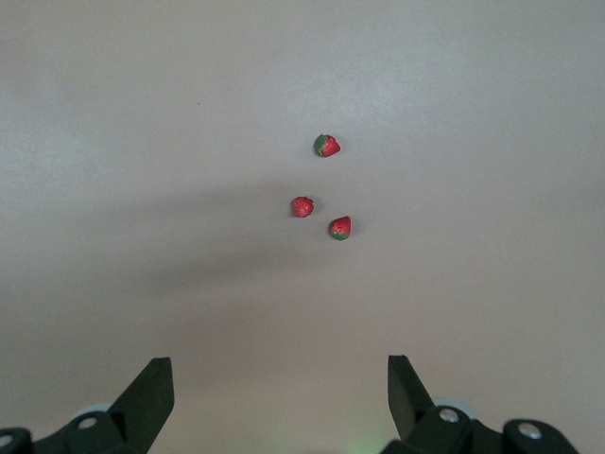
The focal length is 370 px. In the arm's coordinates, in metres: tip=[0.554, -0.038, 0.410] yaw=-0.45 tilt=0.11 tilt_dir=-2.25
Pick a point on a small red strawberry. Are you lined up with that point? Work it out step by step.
Small red strawberry: pixel (326, 146)
Going straight down, the gripper lands at: (301, 208)
Offset right in the picture ≈ 0.036 m
Offset up in the picture ≈ 0.091 m
Picture right, in the arm's axes = (cos(yaw), sin(yaw)) = (cos(-0.45), sin(-0.45)) = (0.900, -0.435)
Picture up, in the arm's axes = (-sin(yaw), cos(yaw)) = (0.435, 0.900)
Move = offset right × picture right + offset up × picture up = 0.036 × (0.900, -0.435) + 0.091 × (0.435, 0.900) = (0.072, 0.066) m
Goal = tip + move = (0.554, -0.038) + (0.072, 0.066) = (0.626, 0.028) m
Length of the move = √(0.072² + 0.066²) = 0.098 m
Lined up (within 0.02 m)? 0.098 ≥ 0.02, so no
